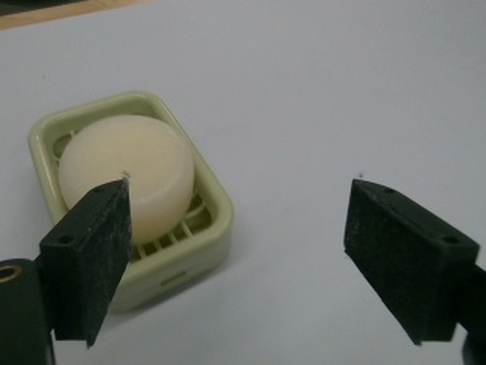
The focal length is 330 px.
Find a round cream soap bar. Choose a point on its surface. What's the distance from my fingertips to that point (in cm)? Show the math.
Where the fingertips would meet: pixel (231, 204), depth ≈ 11.4 cm
Round cream soap bar: pixel (128, 146), depth ≈ 16.8 cm
Forward = object depth - fingertip depth = 16.8 - 11.4 = 5.4 cm
Right of the fingertips ≈ -4.8 cm
Down from the fingertips ≈ -2.6 cm
Total distance = √(forward² + right² + down²) = √(5.4² + (-4.8)² + (-2.6)²) = 7.7 cm
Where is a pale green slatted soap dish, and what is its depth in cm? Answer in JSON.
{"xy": [179, 256], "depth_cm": 15.6}
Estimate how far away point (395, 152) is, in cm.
24.3
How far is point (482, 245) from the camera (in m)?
0.20
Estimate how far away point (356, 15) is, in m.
0.37
